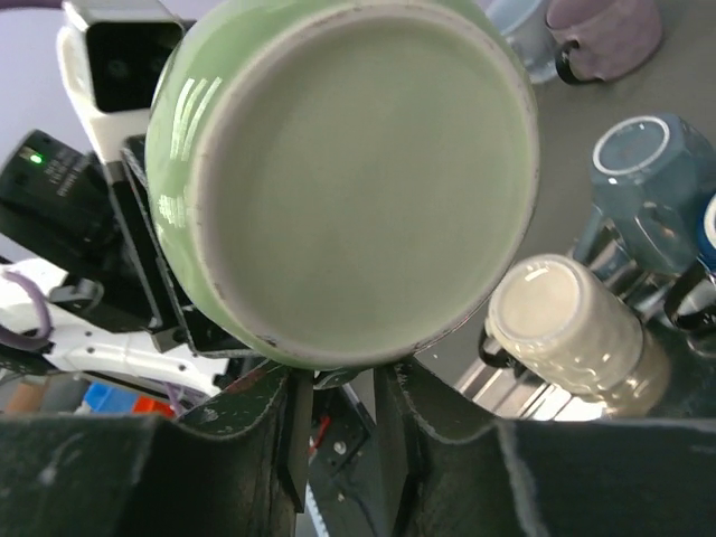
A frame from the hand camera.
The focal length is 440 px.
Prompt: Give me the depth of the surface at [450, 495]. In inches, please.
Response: ~2.2 in

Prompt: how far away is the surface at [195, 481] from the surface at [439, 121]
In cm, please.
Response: ~6.9 cm

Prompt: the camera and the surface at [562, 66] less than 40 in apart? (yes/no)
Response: yes

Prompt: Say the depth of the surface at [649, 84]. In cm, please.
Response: ~43.8 cm

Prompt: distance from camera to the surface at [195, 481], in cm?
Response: ~4.3 cm

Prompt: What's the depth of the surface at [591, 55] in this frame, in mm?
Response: ~442 mm

